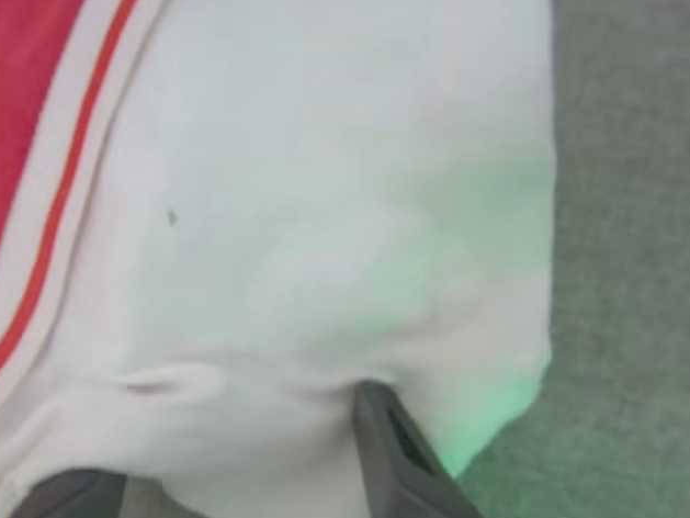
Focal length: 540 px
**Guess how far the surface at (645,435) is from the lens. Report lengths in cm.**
11.4 cm

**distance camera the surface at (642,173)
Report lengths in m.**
0.124 m

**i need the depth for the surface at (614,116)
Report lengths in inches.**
4.9 in

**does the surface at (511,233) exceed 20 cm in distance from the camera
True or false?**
False

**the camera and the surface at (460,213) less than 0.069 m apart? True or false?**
False

